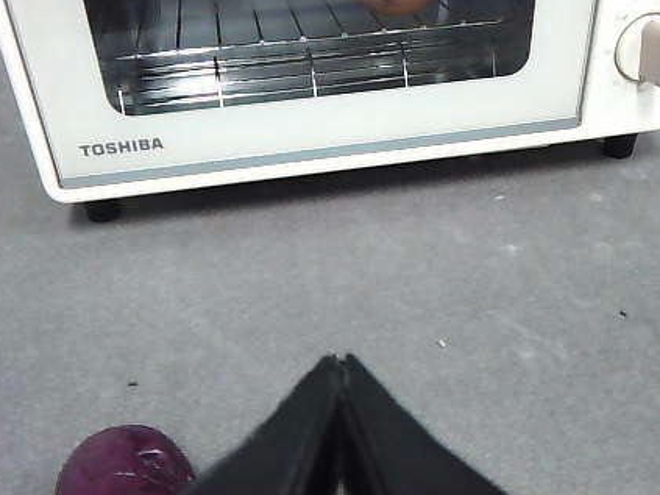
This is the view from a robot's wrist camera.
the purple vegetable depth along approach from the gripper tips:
0.07 meters
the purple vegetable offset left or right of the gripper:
left by 0.06 meters
